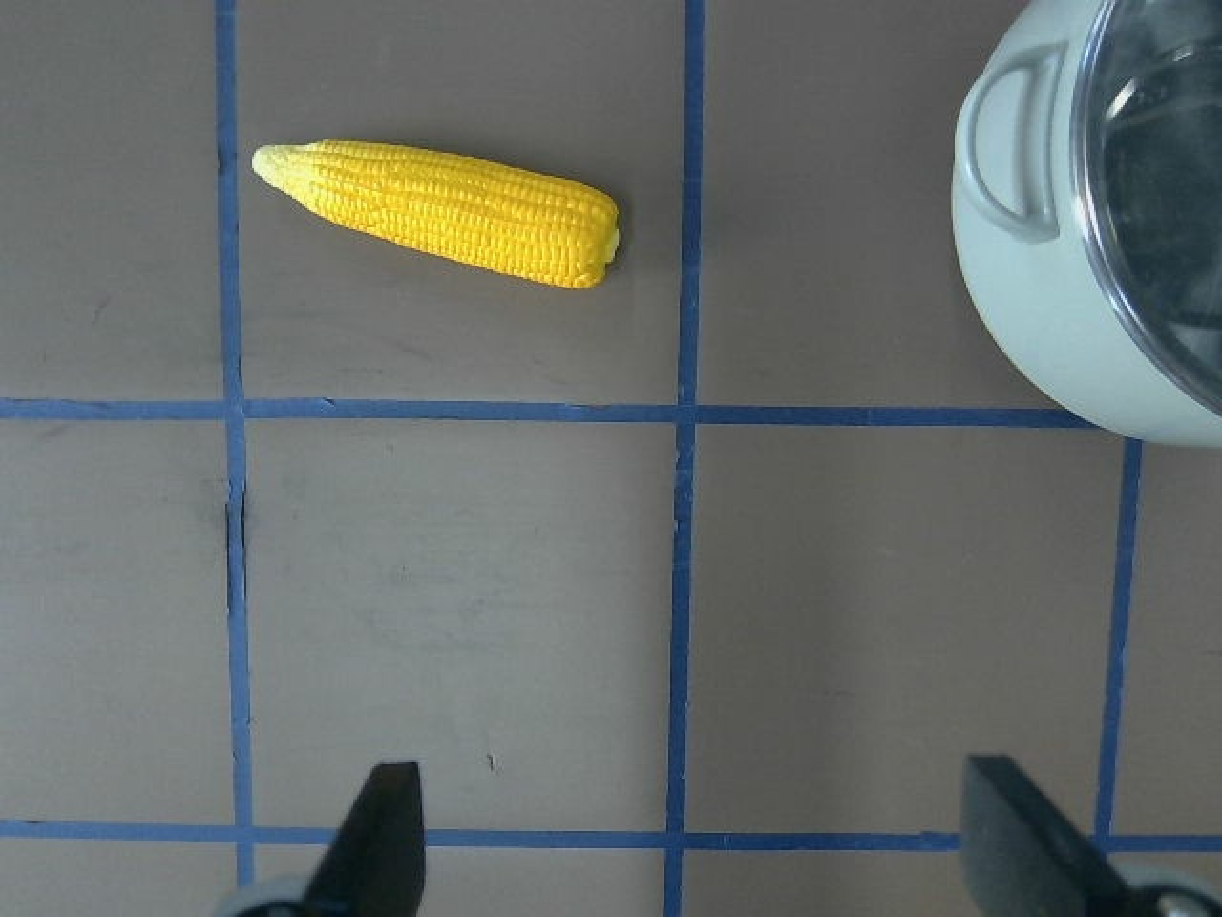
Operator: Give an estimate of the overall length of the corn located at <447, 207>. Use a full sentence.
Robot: The object referred to as the corn located at <447, 207> is roughly 0.184 meters long.
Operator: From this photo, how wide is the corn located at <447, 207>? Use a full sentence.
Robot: To grasp the corn located at <447, 207>, the gripper must open about 0.048 meters.
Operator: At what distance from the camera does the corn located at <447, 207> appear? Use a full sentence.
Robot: The camera is separated from the corn located at <447, 207> by 0.413 meters.
